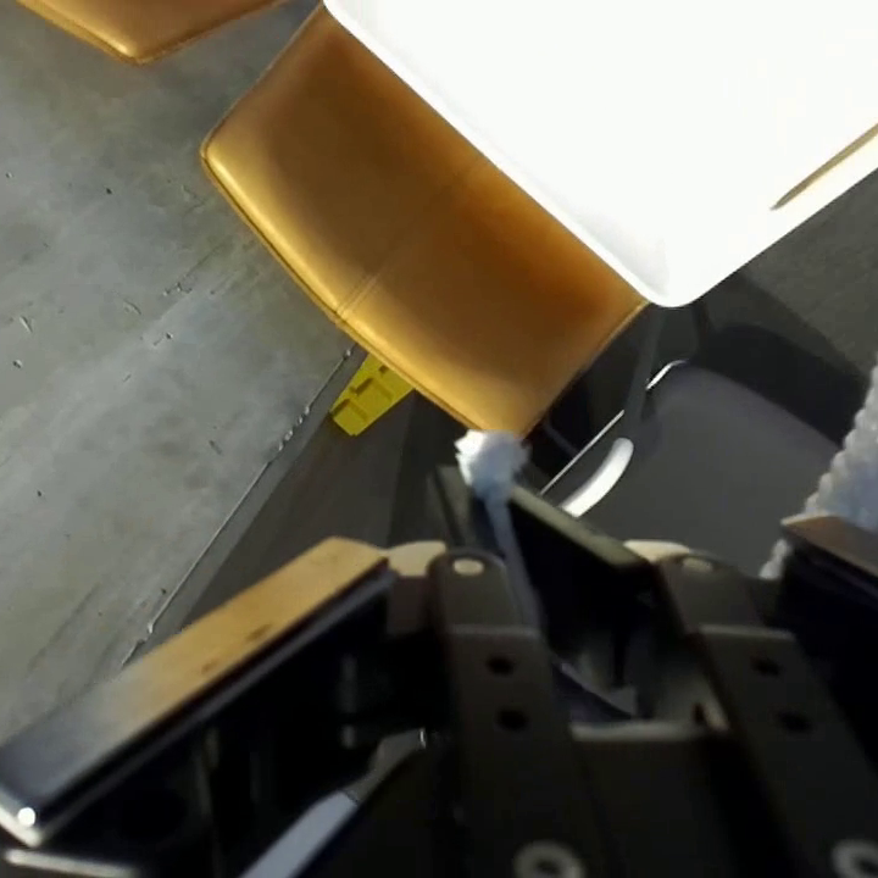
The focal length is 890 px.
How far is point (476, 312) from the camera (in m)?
0.782
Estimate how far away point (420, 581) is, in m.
0.127
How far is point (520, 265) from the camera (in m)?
0.823
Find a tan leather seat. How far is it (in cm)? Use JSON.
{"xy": [427, 254], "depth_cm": 78.1}
